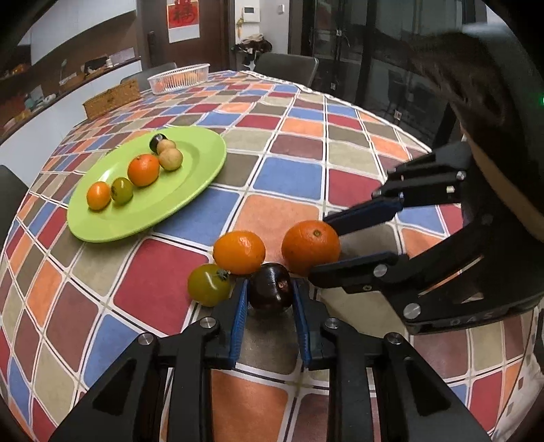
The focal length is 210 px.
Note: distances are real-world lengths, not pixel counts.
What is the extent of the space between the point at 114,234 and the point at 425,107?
1425mm

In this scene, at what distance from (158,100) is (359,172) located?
65.5 centimetres

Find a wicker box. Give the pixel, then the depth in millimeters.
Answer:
(112, 100), 531 millimeters

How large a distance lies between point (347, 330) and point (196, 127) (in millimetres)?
307

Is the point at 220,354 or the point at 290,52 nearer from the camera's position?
the point at 220,354

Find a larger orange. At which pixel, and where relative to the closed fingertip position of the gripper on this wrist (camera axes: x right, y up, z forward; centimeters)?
[310, 247], offset (2.5, 2.5, -0.6)

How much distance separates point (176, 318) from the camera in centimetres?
12.3

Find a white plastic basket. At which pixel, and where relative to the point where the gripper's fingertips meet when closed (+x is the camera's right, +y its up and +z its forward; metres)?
(179, 78), offset (-0.340, 0.606, 0.445)

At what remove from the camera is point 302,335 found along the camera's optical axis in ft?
0.264

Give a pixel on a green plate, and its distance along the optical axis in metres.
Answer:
(190, 190), 0.176 metres

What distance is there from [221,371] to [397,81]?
149.4 centimetres

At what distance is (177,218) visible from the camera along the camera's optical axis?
0.586ft

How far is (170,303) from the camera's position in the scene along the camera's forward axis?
0.129 metres

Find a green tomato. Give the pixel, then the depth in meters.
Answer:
(207, 285), 0.117 meters

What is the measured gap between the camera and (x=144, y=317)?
0.395ft

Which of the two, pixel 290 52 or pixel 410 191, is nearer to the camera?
pixel 410 191

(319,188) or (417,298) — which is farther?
(319,188)

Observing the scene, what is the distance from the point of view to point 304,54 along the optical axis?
135.0cm

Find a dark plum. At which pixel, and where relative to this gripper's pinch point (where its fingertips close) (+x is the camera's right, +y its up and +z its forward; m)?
[270, 287], offset (0.001, 0.004, -0.019)

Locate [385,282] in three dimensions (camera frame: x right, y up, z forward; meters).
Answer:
(0.052, -0.023, 0.081)

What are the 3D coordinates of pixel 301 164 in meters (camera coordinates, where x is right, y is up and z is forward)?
(0.037, 0.078, 0.236)

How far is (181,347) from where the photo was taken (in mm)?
63

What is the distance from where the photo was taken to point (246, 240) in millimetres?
133
